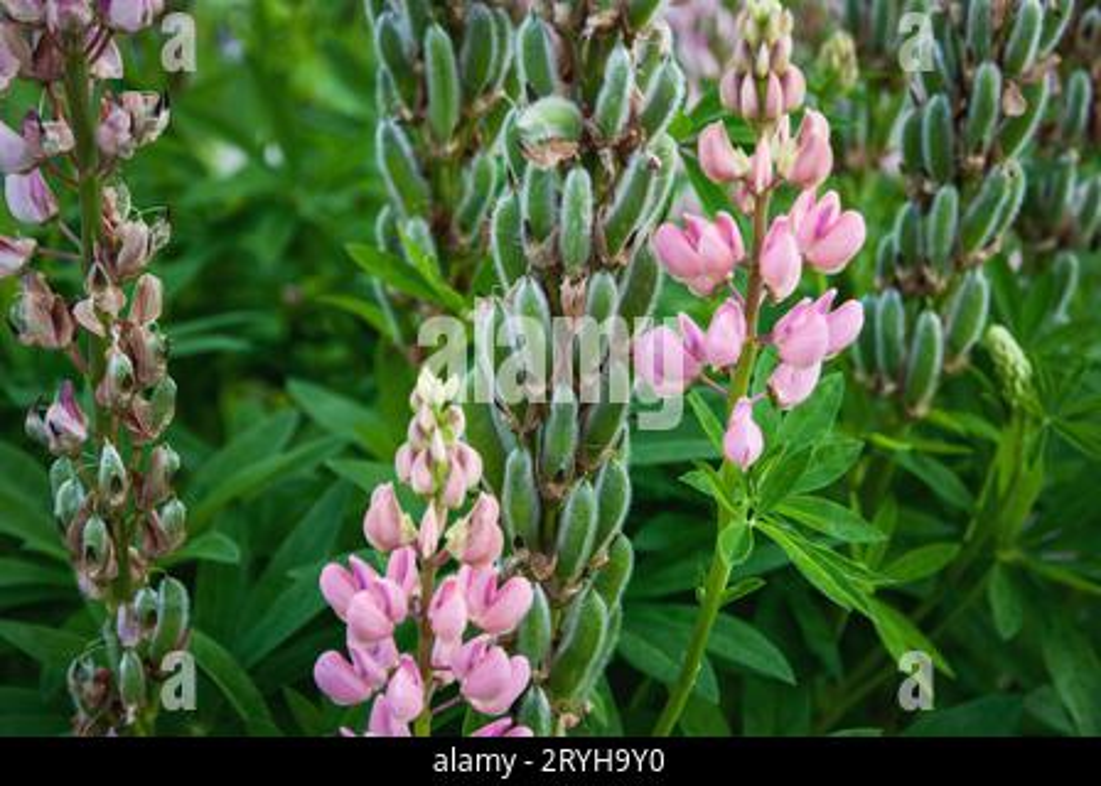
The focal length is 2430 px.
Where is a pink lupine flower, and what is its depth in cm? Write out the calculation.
Location: (701, 251)
Edges: (657, 254), (743, 249)
Apparent span = sqrt((743 - 657)**2 + (254 - 249)**2) = 86 px
Real span ~ 2.2 cm
Depth = focal length * real span / apparent span = 2430 * 2.2 / 86 = 62.2 cm
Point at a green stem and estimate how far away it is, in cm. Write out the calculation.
Location: (723, 521)
Edges: (669, 733), (767, 192)
Apparent span = sqrt((767 - 669)**2 + (733 - 192)**2) = 550 px
Real span ~ 14.7 cm
Depth = focal length * real span / apparent span = 2430 * 14.7 / 550 = 64.9 cm
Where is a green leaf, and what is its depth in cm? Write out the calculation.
Location: (829, 519)
Edges: (782, 502), (883, 539)
Apparent span = sqrt((883 - 782)**2 + (539 - 502)**2) = 108 px
Real span ~ 3.0 cm
Depth = focal length * real span / apparent span = 2430 * 3.0 / 108 = 67.5 cm
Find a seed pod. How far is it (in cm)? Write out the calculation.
Location: (441, 84)
Edges: (438, 25), (446, 141)
Apparent span = sqrt((446 - 438)**2 + (141 - 25)**2) = 116 px
Real span ~ 3.6 cm
Depth = focal length * real span / apparent span = 2430 * 3.6 / 116 = 75.4 cm
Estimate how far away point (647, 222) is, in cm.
61.5
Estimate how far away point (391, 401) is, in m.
0.836
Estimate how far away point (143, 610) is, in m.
0.662
